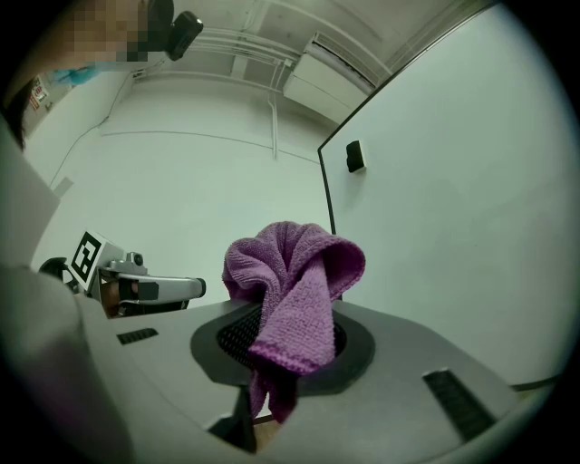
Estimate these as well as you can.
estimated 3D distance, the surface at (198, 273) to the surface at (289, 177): 0.94m
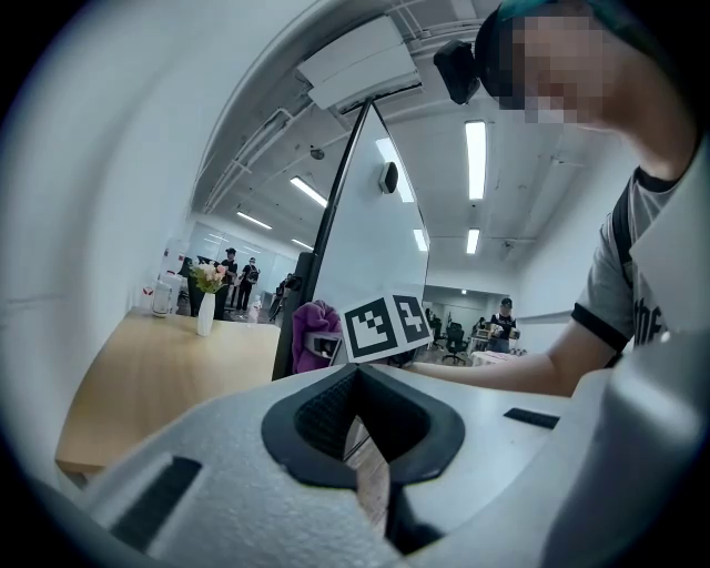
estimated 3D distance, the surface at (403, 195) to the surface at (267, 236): 5.56m
